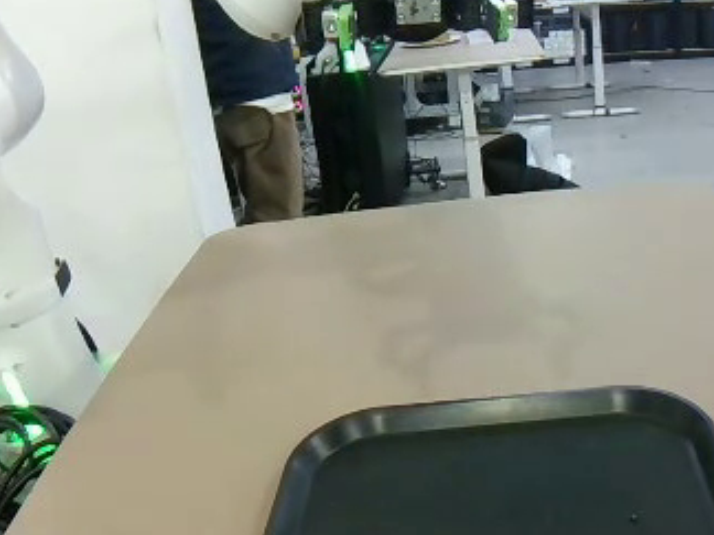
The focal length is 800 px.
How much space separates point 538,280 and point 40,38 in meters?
1.59

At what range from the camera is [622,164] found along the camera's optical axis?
3983mm

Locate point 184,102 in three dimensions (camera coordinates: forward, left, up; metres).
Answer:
(1.941, 0.434, 0.409)

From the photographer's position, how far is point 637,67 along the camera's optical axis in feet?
19.88

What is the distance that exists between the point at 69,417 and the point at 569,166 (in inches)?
142.11

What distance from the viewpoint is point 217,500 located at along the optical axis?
475 millimetres

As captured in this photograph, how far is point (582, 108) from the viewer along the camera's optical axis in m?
5.10

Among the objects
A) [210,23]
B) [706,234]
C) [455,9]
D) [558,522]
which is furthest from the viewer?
[210,23]

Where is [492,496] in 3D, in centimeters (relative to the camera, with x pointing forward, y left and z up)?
(42.1, -7.2, -12.5)

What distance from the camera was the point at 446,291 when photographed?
69.6 centimetres

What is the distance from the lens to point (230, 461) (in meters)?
0.52

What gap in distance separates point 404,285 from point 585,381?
238mm

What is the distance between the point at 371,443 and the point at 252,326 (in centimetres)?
24.7

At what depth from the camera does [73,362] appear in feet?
2.78

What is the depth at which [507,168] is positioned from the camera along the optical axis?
3424 mm

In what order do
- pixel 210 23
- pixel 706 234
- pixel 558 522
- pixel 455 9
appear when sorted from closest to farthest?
1. pixel 558 522
2. pixel 455 9
3. pixel 706 234
4. pixel 210 23

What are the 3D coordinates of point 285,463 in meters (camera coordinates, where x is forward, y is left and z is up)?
(0.501, 0.047, -0.124)

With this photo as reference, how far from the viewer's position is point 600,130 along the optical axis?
181.35 inches

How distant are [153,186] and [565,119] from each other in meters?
3.56

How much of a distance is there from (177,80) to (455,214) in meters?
1.25

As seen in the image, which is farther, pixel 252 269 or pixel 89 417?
pixel 252 269

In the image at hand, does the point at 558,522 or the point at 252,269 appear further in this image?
the point at 252,269
